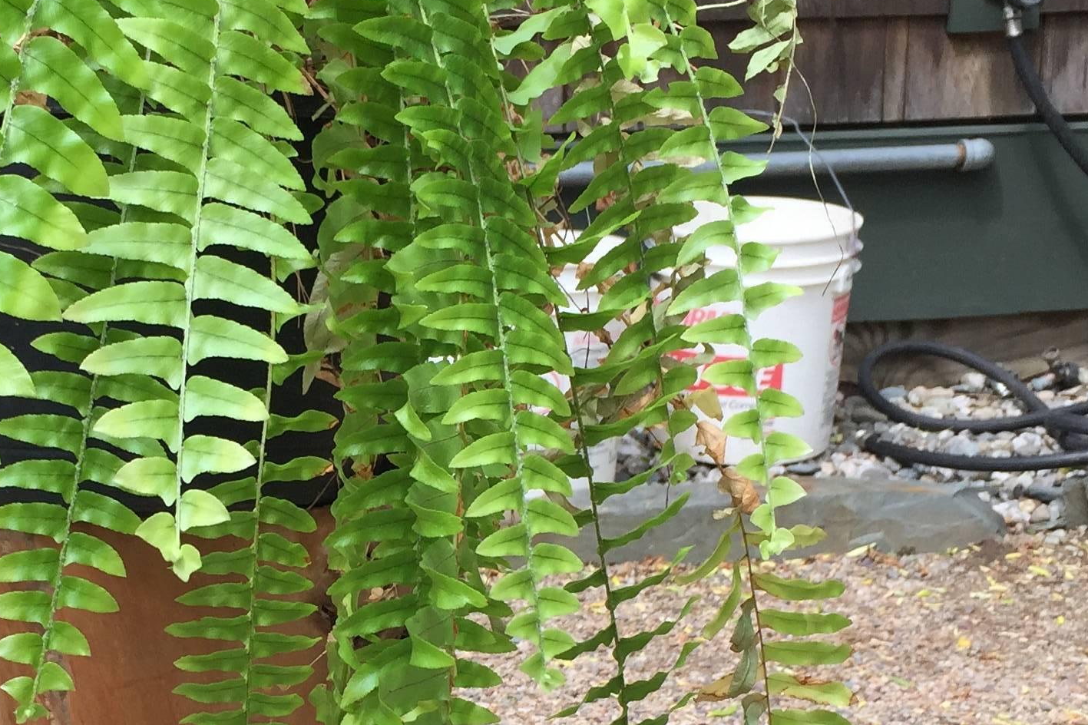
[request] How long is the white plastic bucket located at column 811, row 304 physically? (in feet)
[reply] Roughly 1.1 feet
